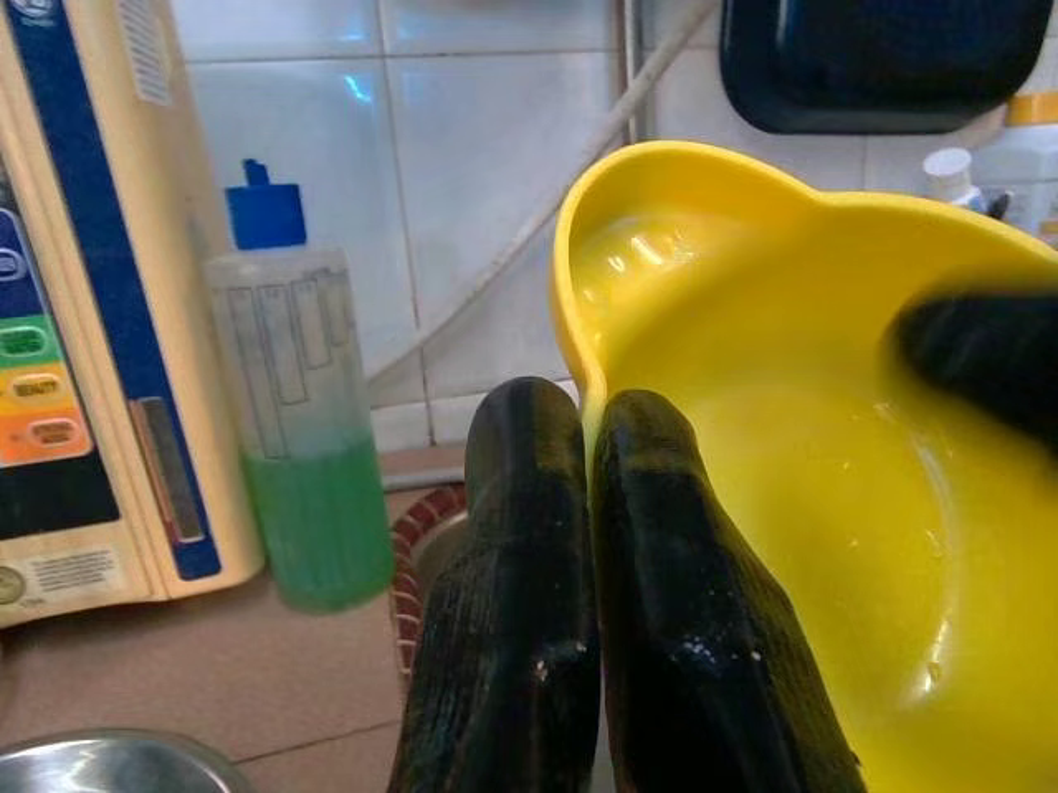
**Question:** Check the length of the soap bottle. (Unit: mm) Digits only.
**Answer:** 206

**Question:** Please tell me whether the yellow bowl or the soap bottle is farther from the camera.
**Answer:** soap bottle

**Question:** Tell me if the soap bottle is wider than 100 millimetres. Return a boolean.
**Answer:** false

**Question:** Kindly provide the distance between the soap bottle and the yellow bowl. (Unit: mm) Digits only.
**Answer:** 212

